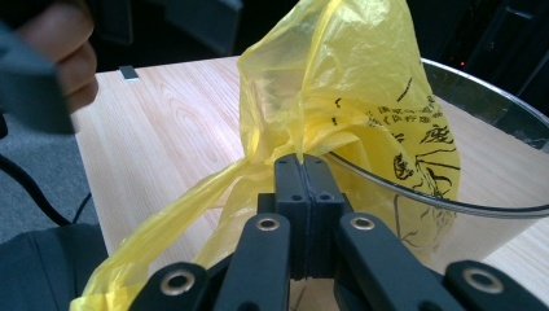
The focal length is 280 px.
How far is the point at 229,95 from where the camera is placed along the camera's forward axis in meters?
0.449

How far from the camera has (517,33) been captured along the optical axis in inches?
52.50

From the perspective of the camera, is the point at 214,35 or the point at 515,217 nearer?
the point at 515,217

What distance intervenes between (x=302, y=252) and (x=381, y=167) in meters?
0.069

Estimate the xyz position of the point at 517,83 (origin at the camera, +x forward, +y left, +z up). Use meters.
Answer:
(1.777, -1.547, 0.456)

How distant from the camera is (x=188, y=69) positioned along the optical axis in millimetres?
499

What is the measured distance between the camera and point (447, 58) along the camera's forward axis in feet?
5.029

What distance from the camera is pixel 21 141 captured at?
1189 millimetres

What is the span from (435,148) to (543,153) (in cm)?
7.2

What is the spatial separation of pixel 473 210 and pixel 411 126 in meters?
0.056

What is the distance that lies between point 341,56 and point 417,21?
5.206ft

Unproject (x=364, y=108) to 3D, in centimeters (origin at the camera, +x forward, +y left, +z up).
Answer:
(12.7, -4.1, 2.1)

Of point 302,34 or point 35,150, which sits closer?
point 302,34

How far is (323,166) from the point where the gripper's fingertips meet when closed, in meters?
0.018

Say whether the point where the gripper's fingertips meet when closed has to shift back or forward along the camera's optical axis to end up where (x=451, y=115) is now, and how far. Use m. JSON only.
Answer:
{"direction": "forward", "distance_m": 0.095}

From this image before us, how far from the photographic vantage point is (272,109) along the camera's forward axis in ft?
0.409

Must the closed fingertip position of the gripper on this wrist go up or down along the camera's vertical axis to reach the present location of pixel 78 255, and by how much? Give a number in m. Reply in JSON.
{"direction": "down", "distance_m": 0.104}

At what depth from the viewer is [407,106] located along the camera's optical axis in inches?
5.15

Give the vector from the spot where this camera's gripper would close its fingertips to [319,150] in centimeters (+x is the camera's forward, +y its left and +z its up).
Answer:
(0.5, -1.0, 0.8)

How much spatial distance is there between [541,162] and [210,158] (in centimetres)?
28.5

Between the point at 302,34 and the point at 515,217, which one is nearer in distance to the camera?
the point at 515,217

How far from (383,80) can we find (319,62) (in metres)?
0.031

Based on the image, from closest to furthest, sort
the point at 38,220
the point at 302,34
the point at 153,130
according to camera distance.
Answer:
the point at 302,34, the point at 153,130, the point at 38,220

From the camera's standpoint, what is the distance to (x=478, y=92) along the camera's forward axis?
0.197m

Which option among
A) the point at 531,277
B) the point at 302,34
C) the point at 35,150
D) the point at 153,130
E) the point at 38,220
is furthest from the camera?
the point at 35,150

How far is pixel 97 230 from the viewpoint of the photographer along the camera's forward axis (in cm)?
34.5

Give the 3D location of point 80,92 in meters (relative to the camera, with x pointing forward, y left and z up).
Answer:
(0.163, 0.113, 0.037)
